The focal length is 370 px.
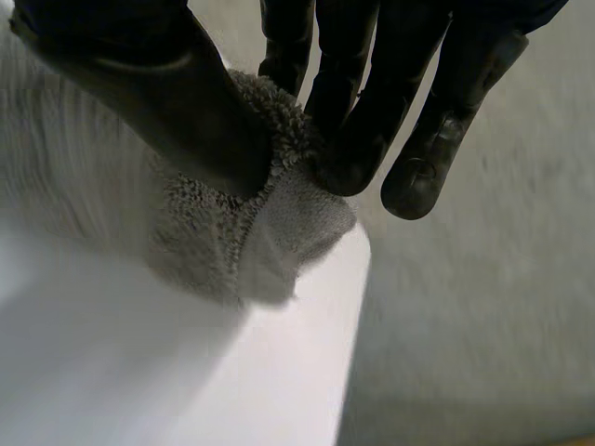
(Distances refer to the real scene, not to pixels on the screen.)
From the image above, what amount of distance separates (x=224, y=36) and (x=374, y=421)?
0.800 metres

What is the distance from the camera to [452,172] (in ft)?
1.786

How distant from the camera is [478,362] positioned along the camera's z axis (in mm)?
651

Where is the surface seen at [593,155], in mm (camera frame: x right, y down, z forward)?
(400, -86, 484)

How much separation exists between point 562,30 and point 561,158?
0.161 metres

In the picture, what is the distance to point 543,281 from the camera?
0.564m

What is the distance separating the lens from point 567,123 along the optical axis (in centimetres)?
47.8

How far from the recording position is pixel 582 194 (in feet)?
1.658

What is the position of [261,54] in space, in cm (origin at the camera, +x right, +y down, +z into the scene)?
(-4.9, -25.2, 55.5)

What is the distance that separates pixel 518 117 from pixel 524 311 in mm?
313

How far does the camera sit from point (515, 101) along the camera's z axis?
485mm

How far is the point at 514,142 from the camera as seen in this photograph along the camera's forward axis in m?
0.505

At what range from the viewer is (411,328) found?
0.664 metres

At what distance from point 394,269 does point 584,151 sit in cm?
31.7

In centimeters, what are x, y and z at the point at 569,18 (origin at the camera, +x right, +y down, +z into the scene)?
(32.9, -24.2, 43.5)

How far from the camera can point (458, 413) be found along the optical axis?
2.325 feet

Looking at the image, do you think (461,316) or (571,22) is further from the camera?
(461,316)

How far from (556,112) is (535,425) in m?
0.559

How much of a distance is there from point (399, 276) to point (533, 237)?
8.33 inches

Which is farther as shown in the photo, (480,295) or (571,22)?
(480,295)

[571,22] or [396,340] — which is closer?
[571,22]
